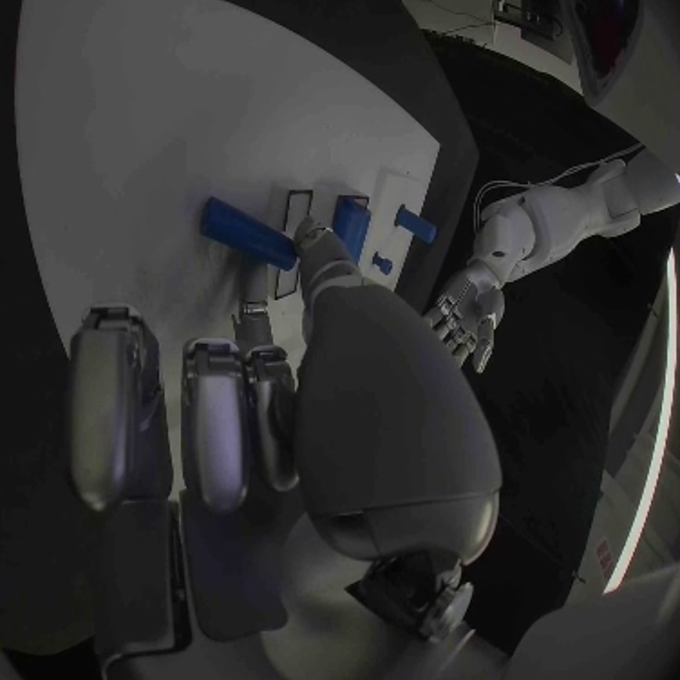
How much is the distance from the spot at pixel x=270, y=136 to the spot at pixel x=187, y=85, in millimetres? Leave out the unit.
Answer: 54
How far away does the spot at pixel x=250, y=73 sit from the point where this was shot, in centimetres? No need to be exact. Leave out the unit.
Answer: 9
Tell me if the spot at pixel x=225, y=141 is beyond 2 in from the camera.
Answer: yep
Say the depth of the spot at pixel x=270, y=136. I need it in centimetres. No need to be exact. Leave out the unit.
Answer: 11
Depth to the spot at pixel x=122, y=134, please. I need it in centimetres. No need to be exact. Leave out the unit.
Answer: 6
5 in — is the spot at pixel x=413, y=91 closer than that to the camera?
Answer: nope
